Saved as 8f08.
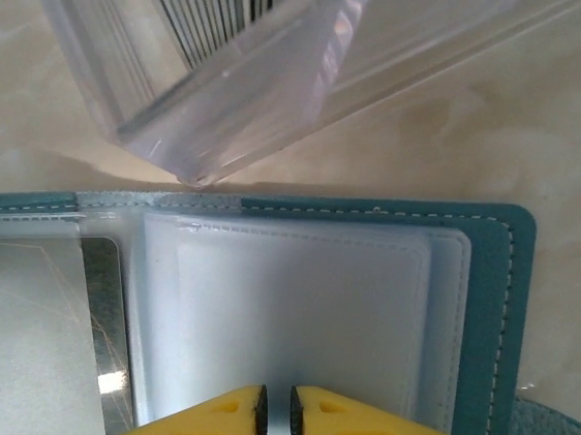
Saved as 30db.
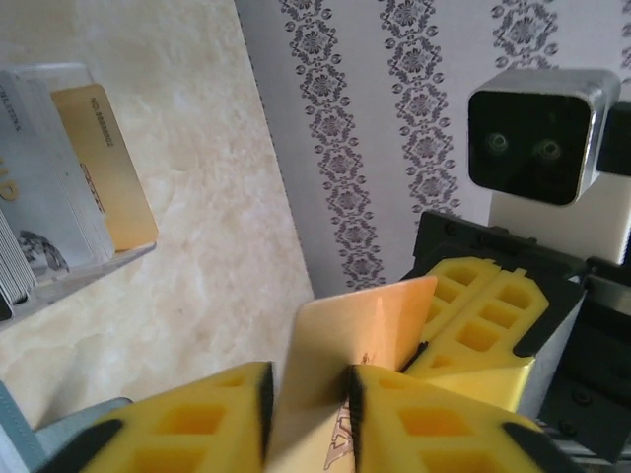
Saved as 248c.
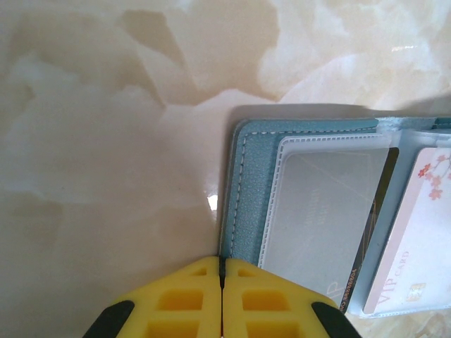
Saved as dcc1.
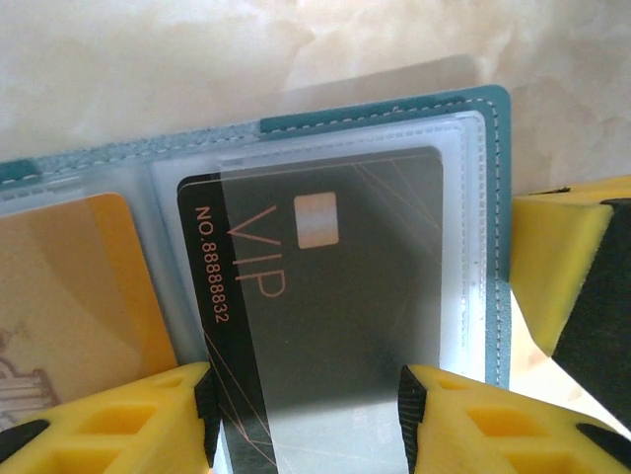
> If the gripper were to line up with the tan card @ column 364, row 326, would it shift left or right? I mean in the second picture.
Right.
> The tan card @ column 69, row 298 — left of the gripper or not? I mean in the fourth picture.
Yes.
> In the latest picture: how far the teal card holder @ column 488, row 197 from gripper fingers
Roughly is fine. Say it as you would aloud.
Six centimetres.
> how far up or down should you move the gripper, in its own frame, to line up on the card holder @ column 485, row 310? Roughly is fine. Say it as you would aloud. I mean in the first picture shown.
Up three centimetres.
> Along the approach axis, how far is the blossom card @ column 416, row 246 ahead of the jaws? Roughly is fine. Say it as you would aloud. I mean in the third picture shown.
Three centimetres.
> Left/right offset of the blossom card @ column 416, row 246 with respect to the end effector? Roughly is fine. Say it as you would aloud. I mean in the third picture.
Right nine centimetres.
